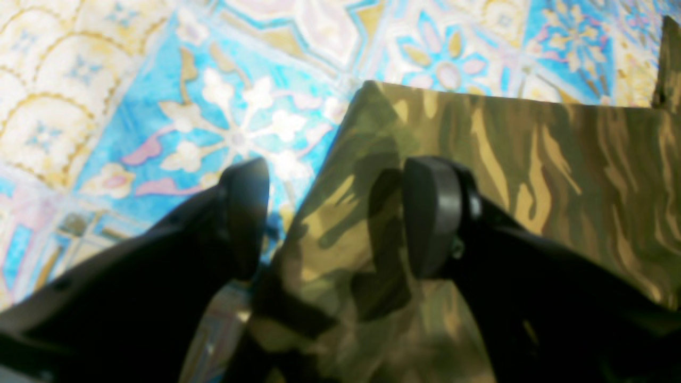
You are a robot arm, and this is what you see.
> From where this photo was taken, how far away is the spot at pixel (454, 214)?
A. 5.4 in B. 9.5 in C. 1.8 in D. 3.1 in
D. 3.1 in
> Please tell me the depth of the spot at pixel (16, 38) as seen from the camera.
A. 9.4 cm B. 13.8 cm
B. 13.8 cm
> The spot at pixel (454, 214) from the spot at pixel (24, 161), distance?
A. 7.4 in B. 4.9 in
A. 7.4 in
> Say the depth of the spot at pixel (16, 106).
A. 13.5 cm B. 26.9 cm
A. 13.5 cm
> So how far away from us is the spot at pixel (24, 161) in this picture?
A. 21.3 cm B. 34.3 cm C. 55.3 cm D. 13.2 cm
D. 13.2 cm
